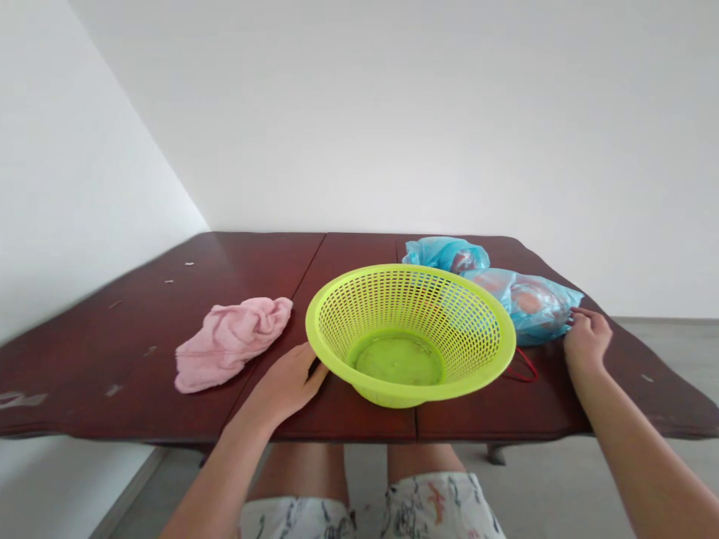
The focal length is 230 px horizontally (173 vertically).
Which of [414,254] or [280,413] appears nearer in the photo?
[280,413]

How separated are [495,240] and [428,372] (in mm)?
832

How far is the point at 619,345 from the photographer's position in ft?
1.503

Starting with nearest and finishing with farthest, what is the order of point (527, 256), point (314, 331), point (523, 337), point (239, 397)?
1. point (314, 331)
2. point (239, 397)
3. point (523, 337)
4. point (527, 256)

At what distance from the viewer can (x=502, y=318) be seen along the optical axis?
0.288m

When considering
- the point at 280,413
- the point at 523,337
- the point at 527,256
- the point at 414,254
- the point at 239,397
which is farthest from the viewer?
the point at 527,256

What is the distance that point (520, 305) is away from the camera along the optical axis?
18.23 inches

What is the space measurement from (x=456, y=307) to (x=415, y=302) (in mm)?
81

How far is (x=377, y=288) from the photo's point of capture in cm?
42.2

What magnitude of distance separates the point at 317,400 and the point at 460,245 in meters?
0.552

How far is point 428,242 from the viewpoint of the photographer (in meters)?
0.696

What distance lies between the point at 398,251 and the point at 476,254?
0.966 feet

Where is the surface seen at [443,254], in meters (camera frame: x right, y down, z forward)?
(0.232, -0.054, 0.617)

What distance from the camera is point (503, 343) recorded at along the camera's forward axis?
0.247m

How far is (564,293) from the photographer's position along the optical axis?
1.643ft

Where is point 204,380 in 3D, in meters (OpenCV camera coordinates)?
(-0.254, 0.244, 0.417)

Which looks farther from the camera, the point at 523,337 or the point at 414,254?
the point at 414,254

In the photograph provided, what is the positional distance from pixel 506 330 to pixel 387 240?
715 millimetres

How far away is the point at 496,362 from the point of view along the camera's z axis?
226 millimetres

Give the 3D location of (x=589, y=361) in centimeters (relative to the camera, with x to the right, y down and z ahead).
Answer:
(40.0, 21.3, 37.0)

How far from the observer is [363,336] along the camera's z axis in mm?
478

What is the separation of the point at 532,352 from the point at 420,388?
484mm
